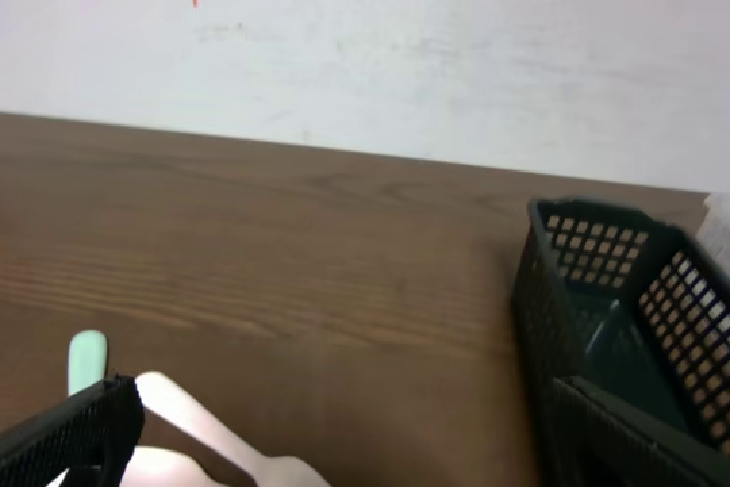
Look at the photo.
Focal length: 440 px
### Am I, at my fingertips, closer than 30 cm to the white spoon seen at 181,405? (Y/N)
Y

